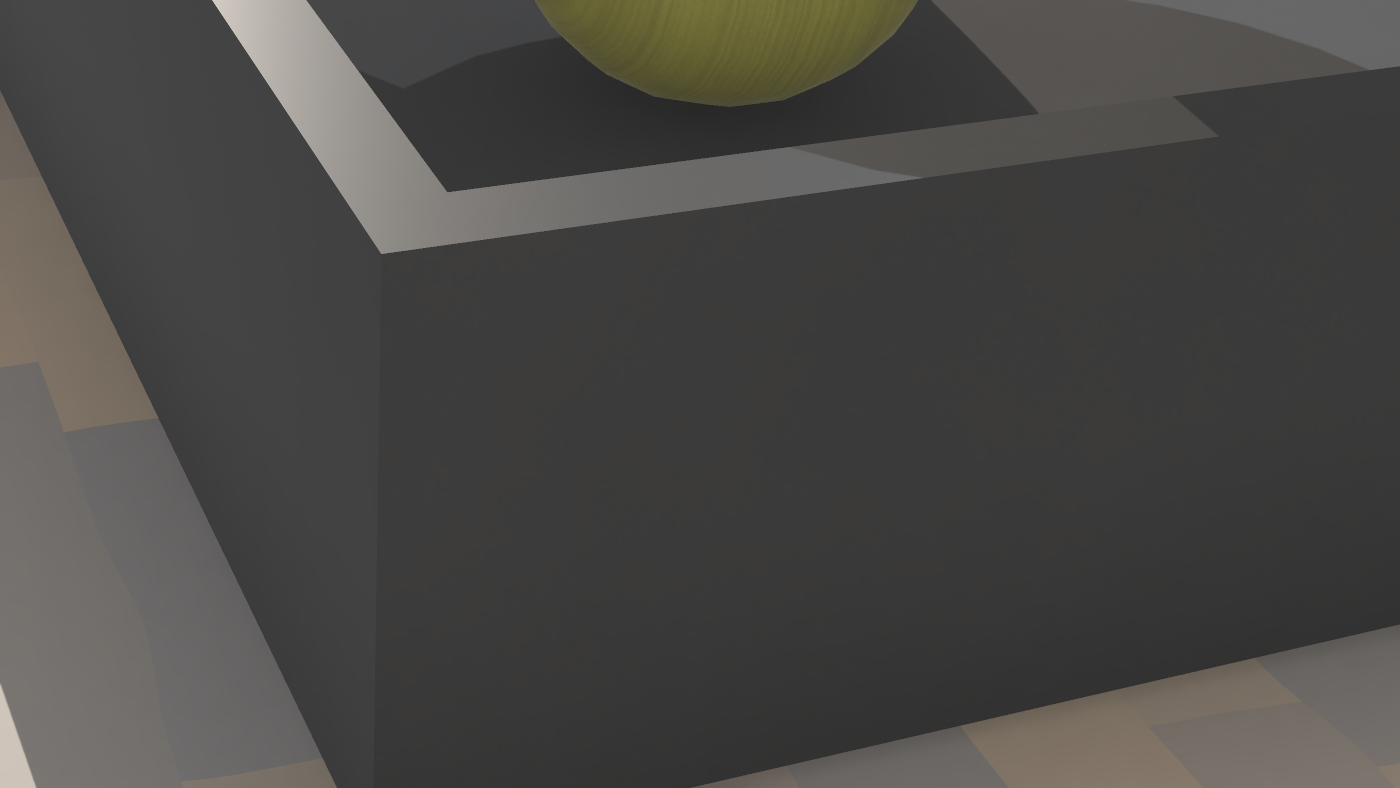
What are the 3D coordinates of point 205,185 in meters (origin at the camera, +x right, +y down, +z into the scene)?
(-0.058, -0.024, 0.312)

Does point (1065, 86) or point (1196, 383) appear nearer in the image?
point (1196, 383)

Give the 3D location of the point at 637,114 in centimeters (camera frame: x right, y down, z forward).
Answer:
(-1.0, -4.6, 44.2)

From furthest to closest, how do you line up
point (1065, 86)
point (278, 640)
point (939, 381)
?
point (1065, 86) → point (278, 640) → point (939, 381)

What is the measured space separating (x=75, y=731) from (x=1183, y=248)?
137mm

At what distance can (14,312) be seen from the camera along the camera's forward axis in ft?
1.261

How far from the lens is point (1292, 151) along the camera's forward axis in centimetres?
29.0

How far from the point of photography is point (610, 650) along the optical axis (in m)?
0.287

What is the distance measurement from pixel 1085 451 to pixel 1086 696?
37 mm

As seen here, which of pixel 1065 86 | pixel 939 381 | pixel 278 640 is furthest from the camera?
pixel 1065 86

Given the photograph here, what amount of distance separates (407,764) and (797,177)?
0.075m

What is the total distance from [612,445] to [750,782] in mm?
55

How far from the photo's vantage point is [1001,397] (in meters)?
0.291

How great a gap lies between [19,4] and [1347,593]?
217 millimetres

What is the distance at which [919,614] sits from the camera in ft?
0.996

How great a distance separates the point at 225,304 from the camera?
31.2 centimetres

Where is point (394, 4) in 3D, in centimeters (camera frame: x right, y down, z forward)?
(-5.4, -6.9, 47.3)

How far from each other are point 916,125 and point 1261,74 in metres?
0.071

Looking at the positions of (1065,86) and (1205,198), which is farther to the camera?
(1065,86)

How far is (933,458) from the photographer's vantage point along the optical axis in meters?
0.292

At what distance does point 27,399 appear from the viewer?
14.38 inches

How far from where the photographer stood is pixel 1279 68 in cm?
47.8

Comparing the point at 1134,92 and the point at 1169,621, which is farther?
the point at 1134,92
